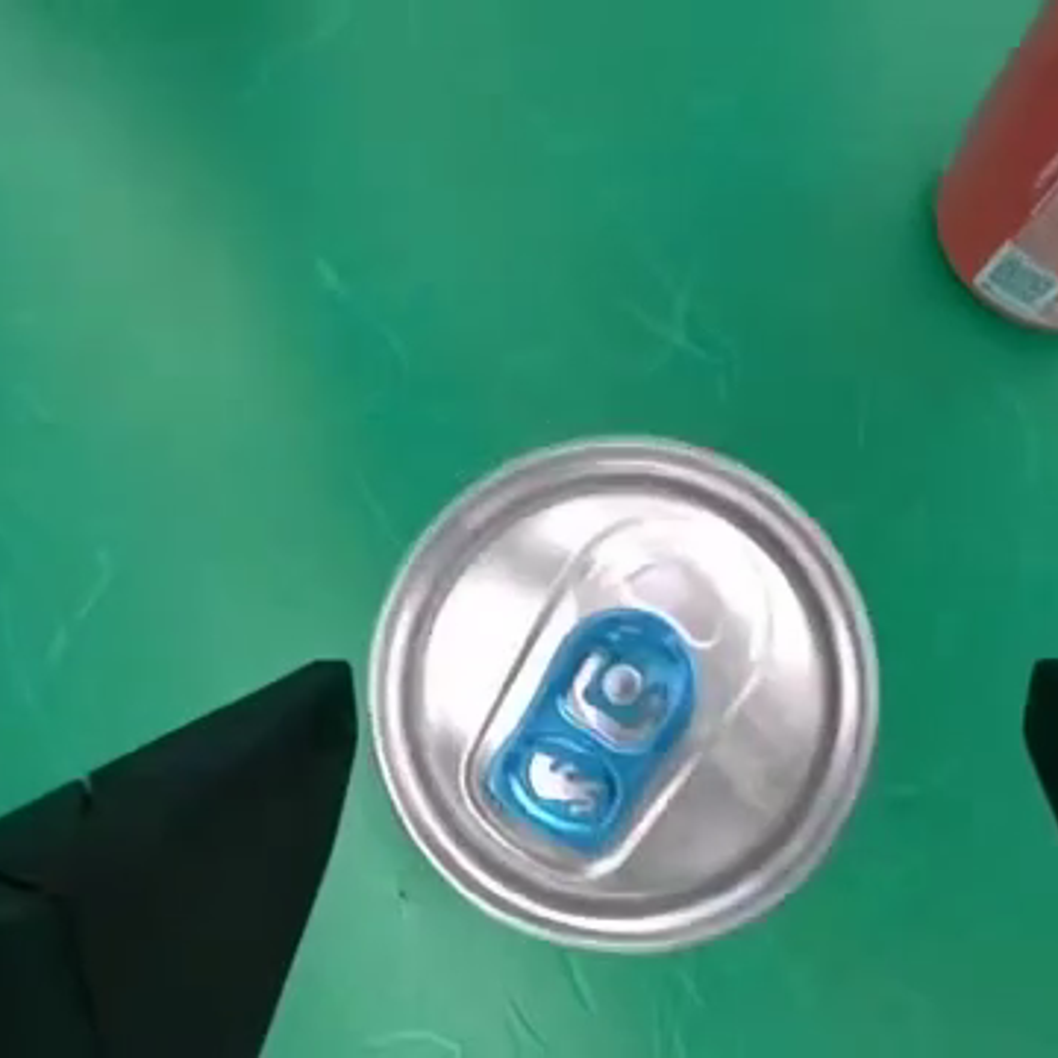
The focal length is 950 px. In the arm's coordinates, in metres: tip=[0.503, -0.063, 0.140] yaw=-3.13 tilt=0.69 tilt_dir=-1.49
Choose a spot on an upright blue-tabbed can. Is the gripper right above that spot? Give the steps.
Upright blue-tabbed can: pixel (627, 697)
Where the gripper would land: (694, 702)
Offset right in the picture ≈ -0.007 m
Offset up in the picture ≈ -0.001 m
Picture right, in the arm's axes = (cos(yaw), sin(yaw)) = (cos(-3.13), sin(-3.13)) = (-1.000, -0.012)
Picture up, in the arm's axes = (-sin(yaw), cos(yaw)) = (0.012, -1.000)
Move = offset right * picture right + offset up * picture up = -0.007 * (-1.000, -0.012) + (-0.001) * (0.012, -1.000) = (0.007, 0.001) m
Goal = tip + move = (0.503, -0.063) + (0.007, 0.001) = (0.510, -0.062) m
Distance to move = sqrt(0.007^2 + 0.001^2) = 0.007 m
Lined up (within 0.02 m)? 0.007 < 0.02, so yes
